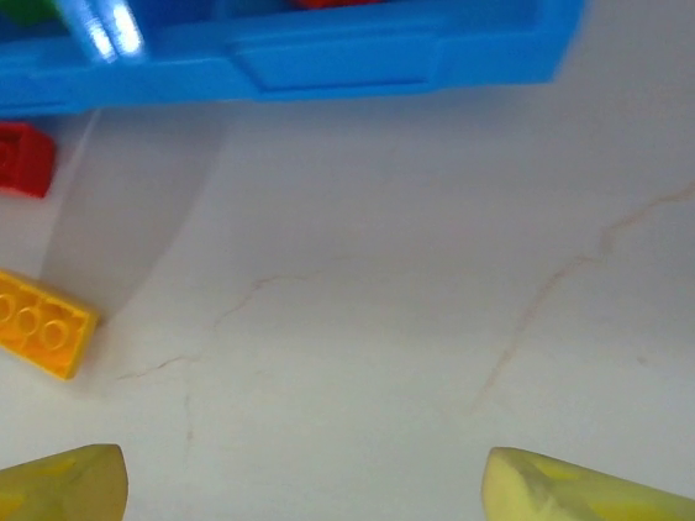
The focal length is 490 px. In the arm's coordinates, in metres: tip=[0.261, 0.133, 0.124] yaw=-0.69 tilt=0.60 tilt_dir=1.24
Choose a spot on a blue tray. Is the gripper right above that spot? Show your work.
Blue tray: pixel (198, 50)
Going straight down, the gripper lands at: (367, 402)
Gap right in the picture ~ -0.051 m
Gap up in the picture ~ 0.126 m
Picture right, in the arm's axes = (cos(yaw), sin(yaw)) = (cos(-0.69), sin(-0.69)) = (0.771, -0.637)
Picture up, in the arm's axes = (-sin(yaw), cos(yaw)) = (0.637, 0.771)
Move = gap right * picture right + gap up * picture up = -0.051 * (0.771, -0.637) + 0.126 * (0.637, 0.771) = (0.041, 0.130) m
Goal = tip + move = (0.261, 0.133) + (0.041, 0.130) = (0.302, 0.263) m
Distance to move = sqrt(0.041**2 + 0.130**2) = 0.136 m
Lined up (within 0.02 m)? 0.136 >= 0.02, so no
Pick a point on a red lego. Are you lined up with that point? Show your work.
Red lego: pixel (6, 157)
Going straight down, the gripper lands at: (367, 402)
Gap right in the picture ~ -0.168 m
Gap up in the picture ~ 0.112 m
Picture right, in the arm's axes = (cos(yaw), sin(yaw)) = (cos(-0.69), sin(-0.69)) = (0.771, -0.637)
Picture up, in the arm's axes = (-sin(yaw), cos(yaw)) = (0.637, 0.771)
Move = gap right * picture right + gap up * picture up = -0.168 * (0.771, -0.637) + 0.112 * (0.637, 0.771) = (-0.058, 0.193) m
Goal = tip + move = (0.261, 0.133) + (-0.058, 0.193) = (0.203, 0.326) m
Distance to move = sqrt((-0.058)**2 + 0.193**2) = 0.202 m
Lined up (within 0.02 m)? 0.202 >= 0.02, so no
